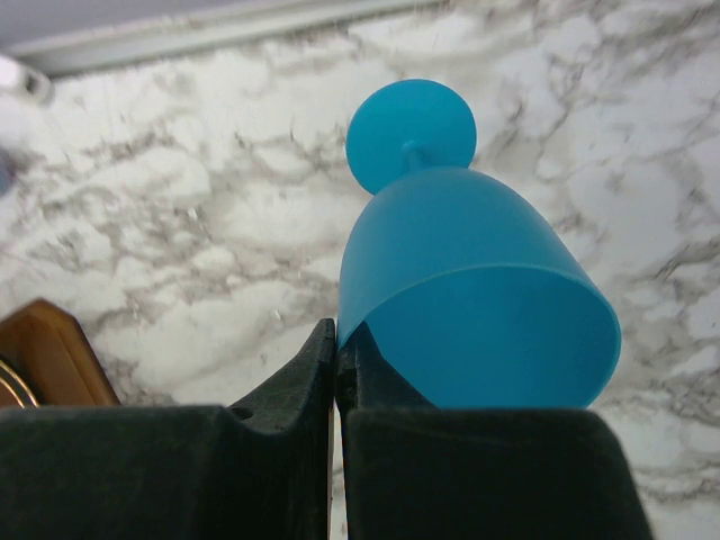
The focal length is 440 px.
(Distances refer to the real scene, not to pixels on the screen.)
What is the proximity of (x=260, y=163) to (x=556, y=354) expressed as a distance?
0.319 m

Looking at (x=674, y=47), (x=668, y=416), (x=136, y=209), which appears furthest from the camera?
(x=136, y=209)

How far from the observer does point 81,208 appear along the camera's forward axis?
1.429 ft

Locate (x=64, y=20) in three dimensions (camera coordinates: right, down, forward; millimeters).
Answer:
(-274, -232, 404)

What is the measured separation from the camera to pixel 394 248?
0.424 feet

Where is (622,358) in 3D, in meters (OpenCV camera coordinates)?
(0.213, 0.070, 0.359)

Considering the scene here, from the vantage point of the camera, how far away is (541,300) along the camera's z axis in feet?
0.541

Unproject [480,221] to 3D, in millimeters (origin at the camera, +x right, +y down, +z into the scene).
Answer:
(34, -15, 128)

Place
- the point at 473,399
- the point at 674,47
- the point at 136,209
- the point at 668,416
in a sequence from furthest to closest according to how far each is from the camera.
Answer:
the point at 136,209, the point at 668,416, the point at 674,47, the point at 473,399

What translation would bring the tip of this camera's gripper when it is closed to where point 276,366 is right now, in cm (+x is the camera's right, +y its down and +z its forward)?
(-7.3, 6.9, 26.3)

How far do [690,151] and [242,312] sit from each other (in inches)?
15.57

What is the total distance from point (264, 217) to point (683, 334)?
0.363m

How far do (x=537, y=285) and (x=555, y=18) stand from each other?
0.288m

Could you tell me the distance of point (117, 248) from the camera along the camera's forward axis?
17.00 inches

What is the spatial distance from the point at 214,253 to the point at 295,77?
176 mm

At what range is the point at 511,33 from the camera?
0.354m

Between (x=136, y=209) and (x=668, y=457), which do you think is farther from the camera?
(x=136, y=209)

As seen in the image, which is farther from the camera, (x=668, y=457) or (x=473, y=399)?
(x=668, y=457)

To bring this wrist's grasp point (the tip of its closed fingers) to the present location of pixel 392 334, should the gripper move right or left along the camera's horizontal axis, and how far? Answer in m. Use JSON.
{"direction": "right", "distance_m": 0.019}

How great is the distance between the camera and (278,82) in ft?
1.283

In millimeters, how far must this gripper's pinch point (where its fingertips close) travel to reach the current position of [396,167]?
134

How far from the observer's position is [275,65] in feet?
1.281

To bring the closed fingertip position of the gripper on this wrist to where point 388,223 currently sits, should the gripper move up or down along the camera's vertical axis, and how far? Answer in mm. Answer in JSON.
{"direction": "up", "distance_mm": 34}

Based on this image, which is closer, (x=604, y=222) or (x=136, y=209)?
(x=604, y=222)

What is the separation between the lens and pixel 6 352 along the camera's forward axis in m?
0.444

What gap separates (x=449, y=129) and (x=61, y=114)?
398 millimetres

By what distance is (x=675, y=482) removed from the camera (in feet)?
1.179
